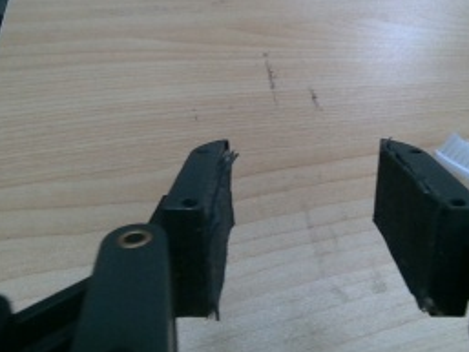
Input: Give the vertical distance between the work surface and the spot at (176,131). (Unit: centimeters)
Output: 0.0
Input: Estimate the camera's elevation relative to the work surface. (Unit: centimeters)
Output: 15.3
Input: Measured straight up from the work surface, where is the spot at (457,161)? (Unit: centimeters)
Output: 1.6
